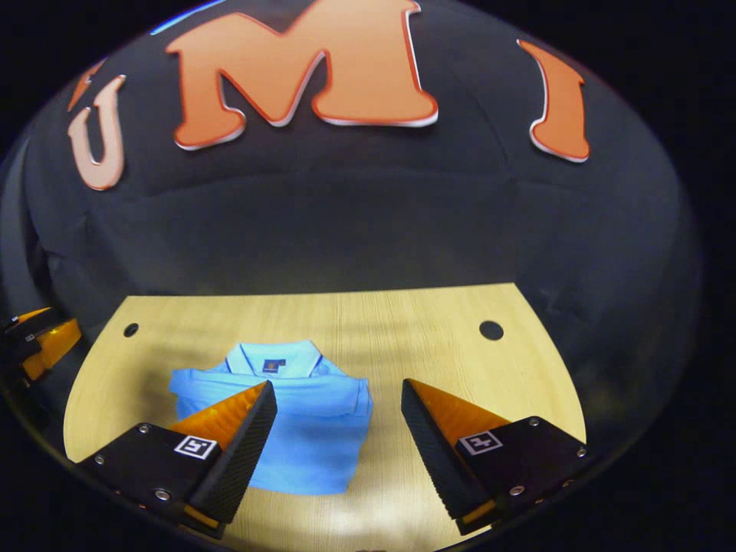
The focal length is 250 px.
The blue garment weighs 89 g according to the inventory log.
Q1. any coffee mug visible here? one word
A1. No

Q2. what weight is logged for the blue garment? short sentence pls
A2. The blue garment is logged at 89 g.

Q3. In the actual world, the table seen at x=454, y=322 is how far from the shirt seen at x=300, y=429? Report lengths in cm. No need to be exact.
A3. 37 cm.

Q4. What's the camera depth reading for the table seen at x=454, y=322? Report lengths in cm. No need to be exact.
A4. 48 cm.

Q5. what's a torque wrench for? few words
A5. Tightening fasteners to a set torque

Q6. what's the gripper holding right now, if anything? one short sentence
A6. It isn't holding anything; the jaws are open.

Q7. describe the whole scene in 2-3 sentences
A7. A light blue collared shirt lies partly folded on a light wood table with two dark round holes near its far corners. Two black and orange gripper fingers reach in from the bottom of the view. Behind the table is a dark backdrop with big orange letters on it.

